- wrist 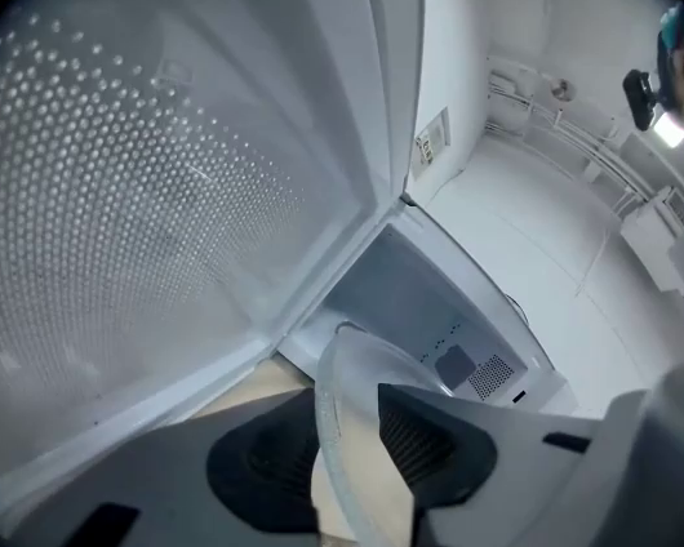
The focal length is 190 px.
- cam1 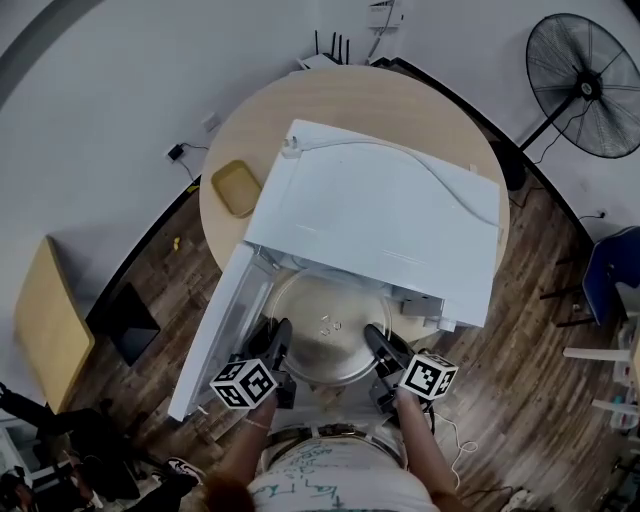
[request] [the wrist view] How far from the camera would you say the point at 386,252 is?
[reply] around 45.0 cm
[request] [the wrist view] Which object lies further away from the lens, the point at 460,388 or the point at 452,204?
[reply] the point at 452,204
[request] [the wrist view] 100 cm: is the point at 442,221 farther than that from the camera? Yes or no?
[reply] yes
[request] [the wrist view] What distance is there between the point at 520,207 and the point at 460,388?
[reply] around 219.3 cm
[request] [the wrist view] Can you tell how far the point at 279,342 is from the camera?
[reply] around 22.0 cm
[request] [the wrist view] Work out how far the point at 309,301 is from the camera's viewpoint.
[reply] around 19.7 cm
